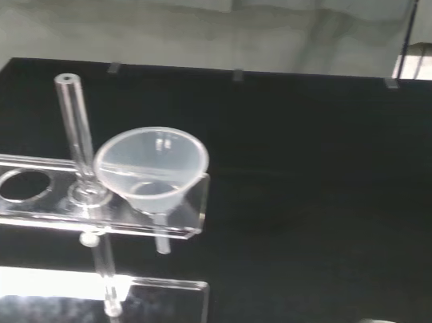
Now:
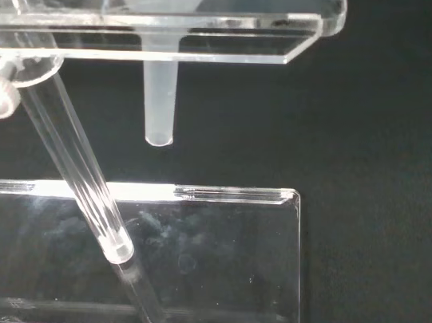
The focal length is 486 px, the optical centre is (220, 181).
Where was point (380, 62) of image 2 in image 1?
[260, 215]
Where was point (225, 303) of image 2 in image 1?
out of view
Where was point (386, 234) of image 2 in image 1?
[249, 306]
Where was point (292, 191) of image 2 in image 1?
[204, 283]
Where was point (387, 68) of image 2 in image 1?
[263, 219]
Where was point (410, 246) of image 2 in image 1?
[259, 313]
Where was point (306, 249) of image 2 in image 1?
[208, 312]
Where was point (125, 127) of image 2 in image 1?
[118, 244]
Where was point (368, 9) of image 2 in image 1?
[259, 183]
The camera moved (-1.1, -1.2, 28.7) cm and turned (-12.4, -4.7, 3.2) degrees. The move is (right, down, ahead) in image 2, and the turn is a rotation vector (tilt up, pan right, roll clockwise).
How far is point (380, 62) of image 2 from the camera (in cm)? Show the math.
Match in image 1: (260, 215)
Lens distortion: small
Without the rotation = (260, 215) rotated by (12.4, 4.7, -3.2) degrees = (300, 106)
Disparity in x = 300 - 380 = -80 px
Pixels from centre = 300 - 220 = 80 px
Depth = (focal length × move right - pixels from centre × move ahead) / disparity = (486 × (-1.1) - 80 × 28.7) / (-80) = (-534.6 - 2296) / (-80) = -2830.6 / (-80) = 35.4 cm
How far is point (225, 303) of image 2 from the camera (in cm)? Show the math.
Match in image 1: out of view, so can't triangulate
Depth by eye ≈ 25.4 cm
